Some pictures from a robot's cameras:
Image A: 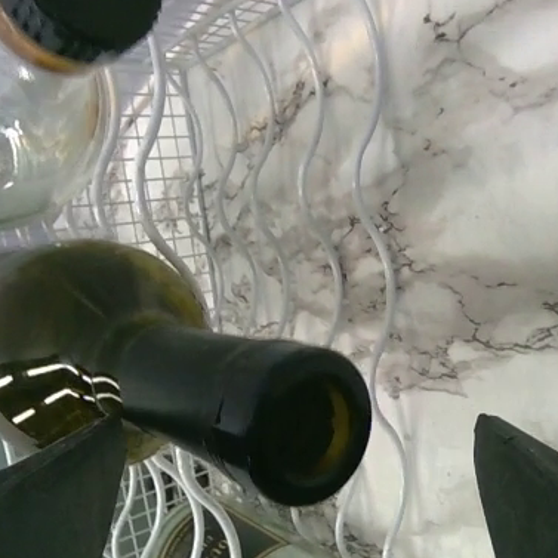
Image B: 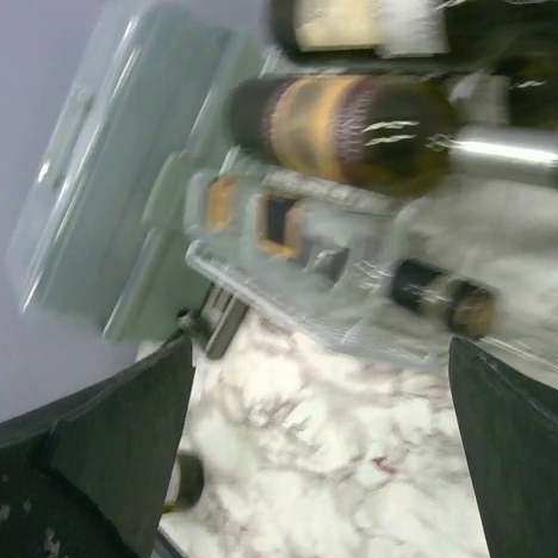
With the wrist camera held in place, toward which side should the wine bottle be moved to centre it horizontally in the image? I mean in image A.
Right.

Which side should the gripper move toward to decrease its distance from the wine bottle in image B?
Right.

